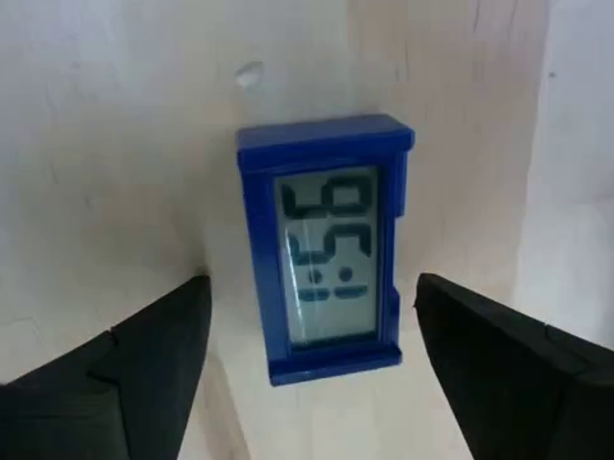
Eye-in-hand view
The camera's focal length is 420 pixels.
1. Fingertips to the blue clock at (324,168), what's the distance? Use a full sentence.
From the end effector fingertips to the blue clock at (324,168) it is 4 cm.
